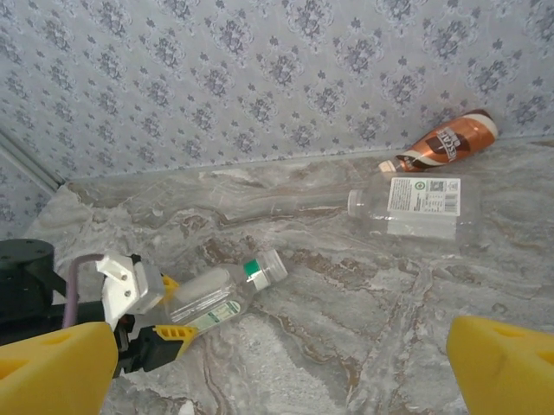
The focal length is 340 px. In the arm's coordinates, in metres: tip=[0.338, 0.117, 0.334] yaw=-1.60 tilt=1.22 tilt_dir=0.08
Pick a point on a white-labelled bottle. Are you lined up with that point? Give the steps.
White-labelled bottle: pixel (415, 203)
Going straight down, the gripper lands: below the image
Error right in the image: about 0.103 m
Error up in the image: about 0.260 m
Image right, in the arm's axes = (cos(yaw), sin(yaw)) = (cos(-1.60), sin(-1.60)) = (-0.029, -1.000)
Image up, in the arm's axes = (-sin(yaw), cos(yaw)) = (1.000, -0.029)
Move = error right * image right + error up * image up = 0.103 * (-0.029, -1.000) + 0.260 * (1.000, -0.029) = (0.257, -0.111) m
Goal = tip + move = (0.338, 0.117) + (0.257, -0.111) = (0.595, 0.006) m
Length of the move = sqrt(0.257^2 + (-0.111)^2) = 0.280 m
Lined up (within 0.02 m)? 0.280 >= 0.02, so no
